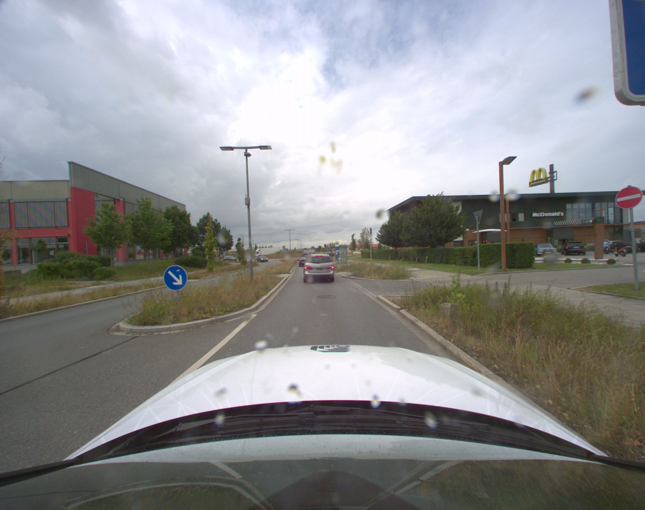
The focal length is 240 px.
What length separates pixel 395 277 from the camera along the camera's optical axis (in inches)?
531

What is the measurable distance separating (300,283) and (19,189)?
4303 centimetres

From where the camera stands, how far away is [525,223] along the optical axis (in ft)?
131

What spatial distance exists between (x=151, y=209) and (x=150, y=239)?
3.68 meters

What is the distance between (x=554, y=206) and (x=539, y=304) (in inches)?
1946

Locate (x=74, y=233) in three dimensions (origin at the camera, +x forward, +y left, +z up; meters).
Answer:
(25.70, 26.90, 2.14)

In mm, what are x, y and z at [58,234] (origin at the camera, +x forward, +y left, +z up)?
(31339, 34854, 2482)

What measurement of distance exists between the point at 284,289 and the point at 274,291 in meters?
0.87

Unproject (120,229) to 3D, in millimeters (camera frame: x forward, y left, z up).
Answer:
(20996, 17932, 2068)

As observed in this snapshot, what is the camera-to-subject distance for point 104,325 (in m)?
5.71

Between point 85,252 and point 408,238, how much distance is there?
33.3 m

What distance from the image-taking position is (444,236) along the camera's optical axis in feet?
67.9

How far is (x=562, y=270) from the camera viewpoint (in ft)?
39.7

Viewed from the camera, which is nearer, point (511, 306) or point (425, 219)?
point (511, 306)

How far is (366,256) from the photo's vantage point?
47415mm

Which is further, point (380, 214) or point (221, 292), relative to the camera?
point (380, 214)

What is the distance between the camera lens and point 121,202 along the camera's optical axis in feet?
106

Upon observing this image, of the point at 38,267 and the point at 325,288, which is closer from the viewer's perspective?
the point at 325,288

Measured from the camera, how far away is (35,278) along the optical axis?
55.8ft

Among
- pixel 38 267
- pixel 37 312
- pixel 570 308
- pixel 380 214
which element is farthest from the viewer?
pixel 380 214

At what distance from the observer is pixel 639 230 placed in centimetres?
4273

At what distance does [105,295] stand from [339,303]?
36.0ft

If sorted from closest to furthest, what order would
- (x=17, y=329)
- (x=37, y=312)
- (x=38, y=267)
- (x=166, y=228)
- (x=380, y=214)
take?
(x=17, y=329) → (x=37, y=312) → (x=38, y=267) → (x=166, y=228) → (x=380, y=214)
